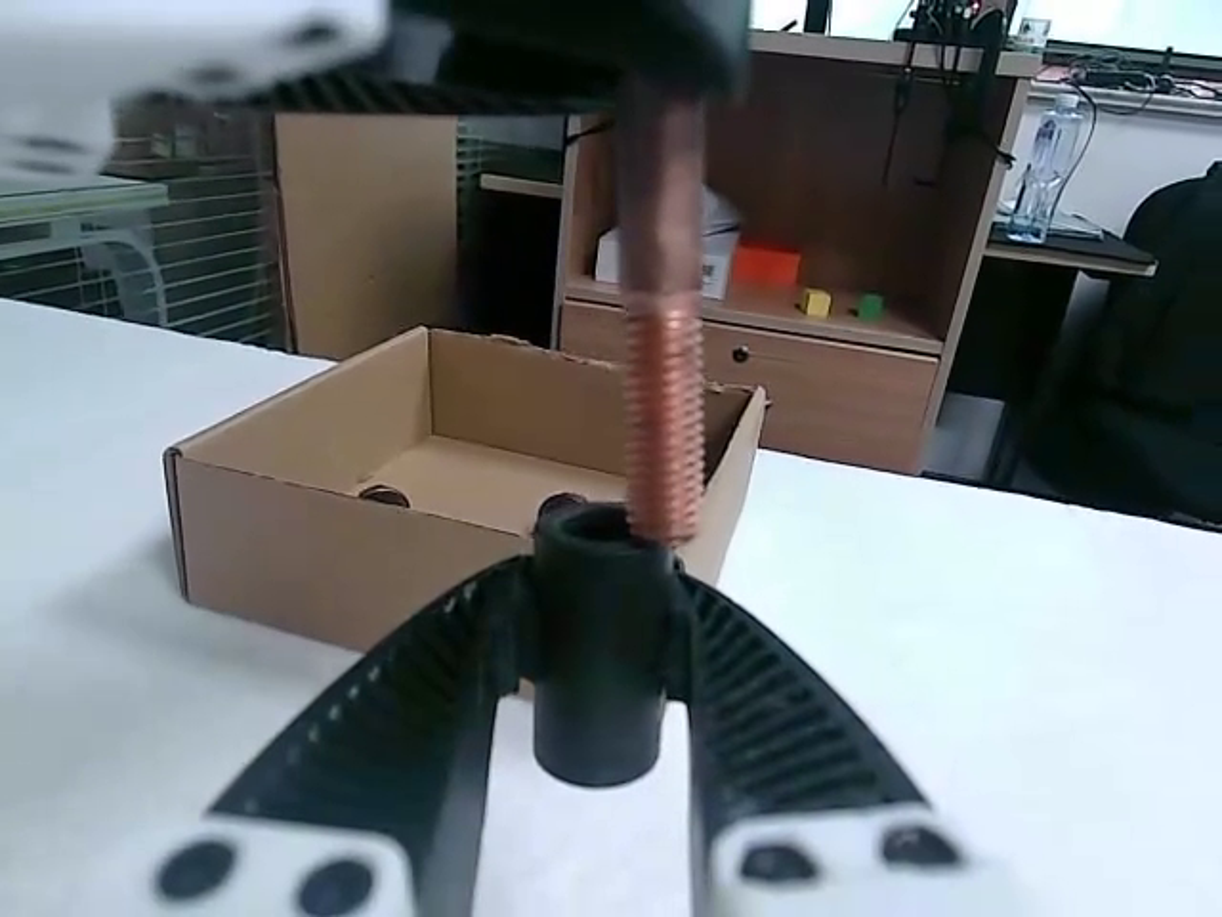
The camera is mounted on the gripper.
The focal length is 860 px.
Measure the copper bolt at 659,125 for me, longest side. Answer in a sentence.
The longest visible dimension of the copper bolt at 659,125 is 5.5 cm.
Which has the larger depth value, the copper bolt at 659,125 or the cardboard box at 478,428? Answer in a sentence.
Seen from the camera, of the copper bolt at 659,125 and the cardboard box at 478,428 the further one is the cardboard box.
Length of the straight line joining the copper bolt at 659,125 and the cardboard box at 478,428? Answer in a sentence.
The copper bolt at 659,125 and the cardboard box at 478,428 sit about 29.3 cm from each other.
